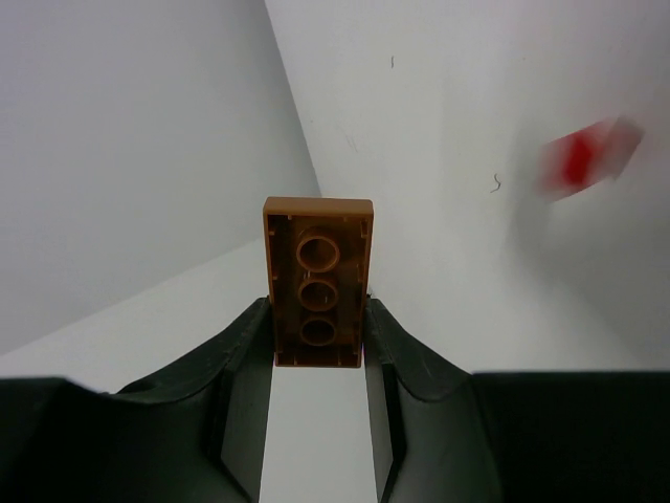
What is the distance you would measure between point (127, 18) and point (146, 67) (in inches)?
2.35

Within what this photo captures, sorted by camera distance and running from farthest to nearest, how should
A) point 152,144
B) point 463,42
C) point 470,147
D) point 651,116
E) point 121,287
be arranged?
point 121,287
point 152,144
point 470,147
point 463,42
point 651,116

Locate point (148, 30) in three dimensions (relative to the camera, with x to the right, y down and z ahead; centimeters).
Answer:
(-22.5, -26.0, 47.9)

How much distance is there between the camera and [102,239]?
69.4cm

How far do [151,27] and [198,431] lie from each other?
0.543 metres

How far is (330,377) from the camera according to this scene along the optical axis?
716 millimetres

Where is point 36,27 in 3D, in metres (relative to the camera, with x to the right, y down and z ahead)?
(-0.324, -0.239, 0.435)

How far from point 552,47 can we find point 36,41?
54.0 cm

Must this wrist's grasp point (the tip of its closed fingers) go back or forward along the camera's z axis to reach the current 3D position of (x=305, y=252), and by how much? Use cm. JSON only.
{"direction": "back", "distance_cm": 2.5}

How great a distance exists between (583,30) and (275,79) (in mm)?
554

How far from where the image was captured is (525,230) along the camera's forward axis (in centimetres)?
16.6

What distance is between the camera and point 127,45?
48.2 cm

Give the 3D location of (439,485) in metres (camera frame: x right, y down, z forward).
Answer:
(0.013, 0.029, 0.051)

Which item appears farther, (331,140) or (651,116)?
(331,140)

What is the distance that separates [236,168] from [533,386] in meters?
0.706

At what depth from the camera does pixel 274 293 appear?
13.2 centimetres

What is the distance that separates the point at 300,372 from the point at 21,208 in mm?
500

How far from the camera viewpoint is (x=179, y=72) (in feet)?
1.744

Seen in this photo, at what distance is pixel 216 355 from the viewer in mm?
89

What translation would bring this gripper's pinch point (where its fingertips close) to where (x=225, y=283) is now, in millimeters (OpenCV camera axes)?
(-224, 46, 684)

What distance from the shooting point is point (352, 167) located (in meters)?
0.440

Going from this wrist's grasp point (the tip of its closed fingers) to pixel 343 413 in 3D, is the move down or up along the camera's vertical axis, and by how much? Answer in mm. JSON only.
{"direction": "down", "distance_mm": 251}

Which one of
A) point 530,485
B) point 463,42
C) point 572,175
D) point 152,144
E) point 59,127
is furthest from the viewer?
point 152,144

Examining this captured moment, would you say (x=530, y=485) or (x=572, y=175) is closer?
(x=530, y=485)

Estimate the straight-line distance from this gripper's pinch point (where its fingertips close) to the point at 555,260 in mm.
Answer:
90

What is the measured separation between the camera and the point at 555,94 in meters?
0.118
